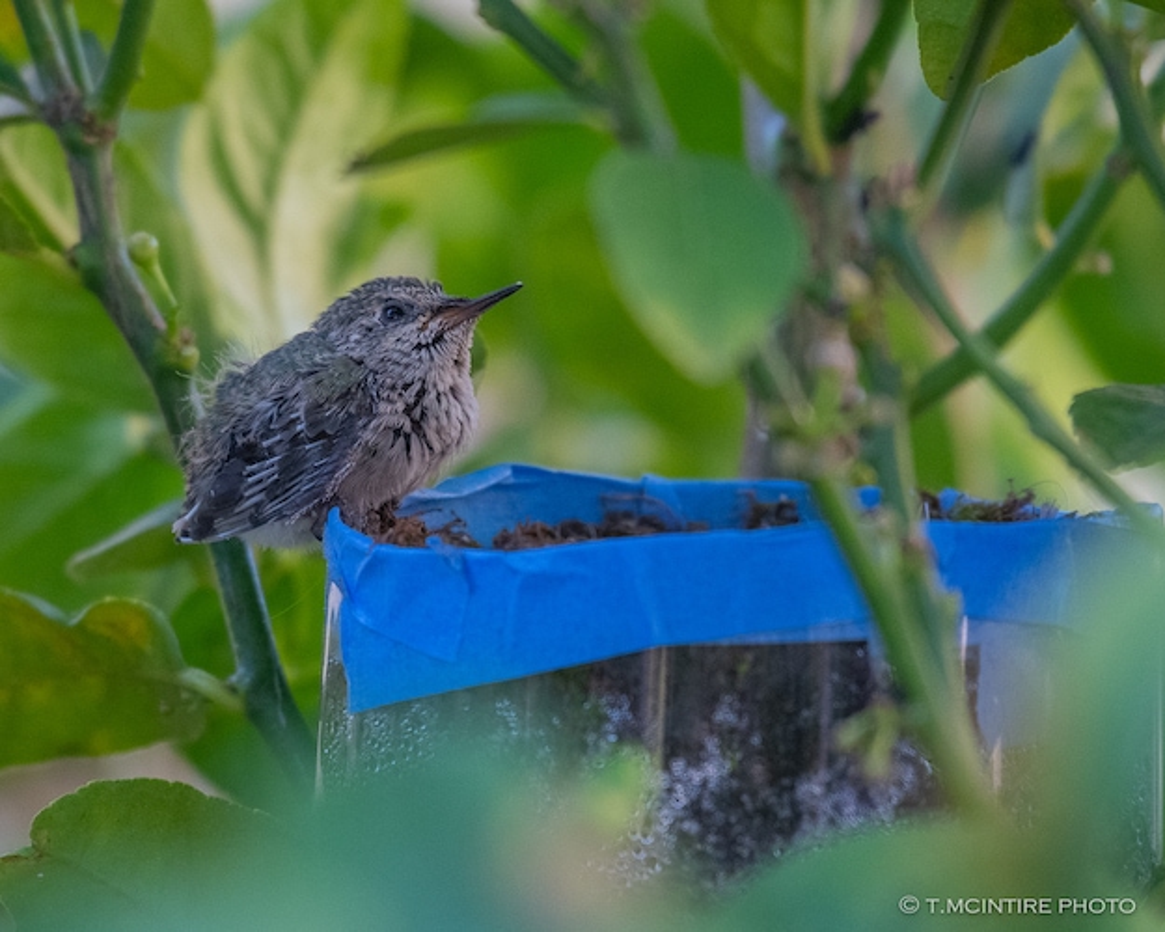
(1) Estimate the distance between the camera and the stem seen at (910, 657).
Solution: 0.261 m
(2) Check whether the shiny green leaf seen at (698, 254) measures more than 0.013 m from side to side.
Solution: yes
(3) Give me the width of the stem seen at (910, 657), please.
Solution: 0.007 m
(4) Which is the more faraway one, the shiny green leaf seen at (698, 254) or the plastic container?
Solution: the plastic container
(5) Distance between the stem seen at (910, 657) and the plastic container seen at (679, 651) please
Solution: 0.079 m
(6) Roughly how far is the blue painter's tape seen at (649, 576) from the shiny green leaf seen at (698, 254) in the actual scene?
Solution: 0.065 m
